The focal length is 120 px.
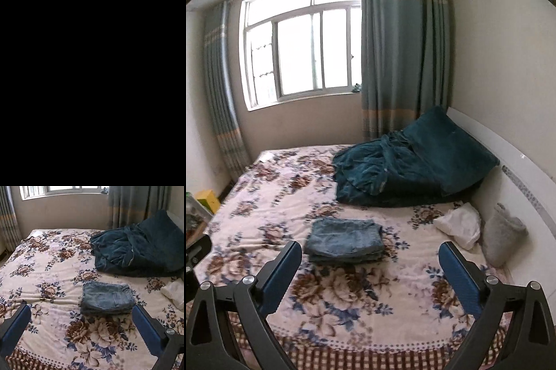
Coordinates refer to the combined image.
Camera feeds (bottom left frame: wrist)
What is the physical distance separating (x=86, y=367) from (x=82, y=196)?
1934mm

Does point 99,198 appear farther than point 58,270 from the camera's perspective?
Yes

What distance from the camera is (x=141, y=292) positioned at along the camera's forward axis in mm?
912

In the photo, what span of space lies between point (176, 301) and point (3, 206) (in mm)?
2613

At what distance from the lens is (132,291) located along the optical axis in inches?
36.33

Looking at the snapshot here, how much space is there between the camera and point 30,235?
60.72 inches

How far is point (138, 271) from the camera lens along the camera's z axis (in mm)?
1002

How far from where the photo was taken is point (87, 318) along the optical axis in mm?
746

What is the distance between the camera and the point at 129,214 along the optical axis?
5.085ft

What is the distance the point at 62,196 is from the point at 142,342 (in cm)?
198.2

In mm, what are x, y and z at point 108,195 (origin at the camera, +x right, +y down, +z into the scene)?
(250, -1109, 1413)

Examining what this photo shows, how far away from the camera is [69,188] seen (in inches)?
61.04

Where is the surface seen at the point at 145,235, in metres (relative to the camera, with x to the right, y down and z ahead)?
(0.573, -0.432, 1.166)

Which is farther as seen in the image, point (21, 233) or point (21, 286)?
point (21, 233)

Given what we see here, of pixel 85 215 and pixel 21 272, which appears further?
pixel 85 215

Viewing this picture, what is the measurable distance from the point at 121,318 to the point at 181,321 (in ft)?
1.64

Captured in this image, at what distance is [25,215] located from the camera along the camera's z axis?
1.72 meters
